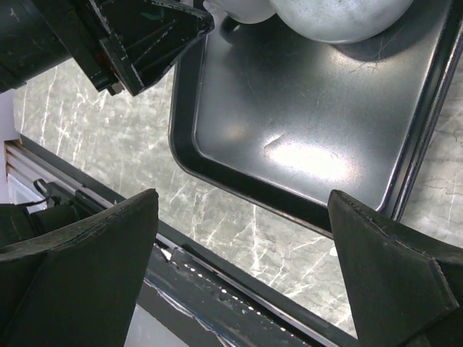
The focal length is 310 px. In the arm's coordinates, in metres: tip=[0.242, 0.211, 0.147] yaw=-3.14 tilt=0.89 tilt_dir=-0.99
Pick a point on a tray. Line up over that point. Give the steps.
Tray: at (285, 118)
Where the gripper would land: (339, 159)
Offset right in the image: about -0.051 m
Offset up in the image: about 0.033 m
Image right, in the arm's axes = (cos(yaw), sin(yaw)) = (cos(-3.14), sin(-3.14)) = (-1.000, -0.002)
Image up, in the arm's axes = (-sin(yaw), cos(yaw)) = (0.002, -1.000)
Move = offset right * image right + offset up * image up = -0.051 * (-1.000, -0.002) + 0.033 * (0.002, -1.000) = (0.051, -0.033) m
New position = tip + move = (0.242, 0.211) + (0.051, -0.033) = (0.293, 0.178) m
Length of the move = sqrt(0.051^2 + (-0.033)^2) = 0.061 m
Lined up before moving (within 0.02 m)? 0.061 >= 0.02, so no
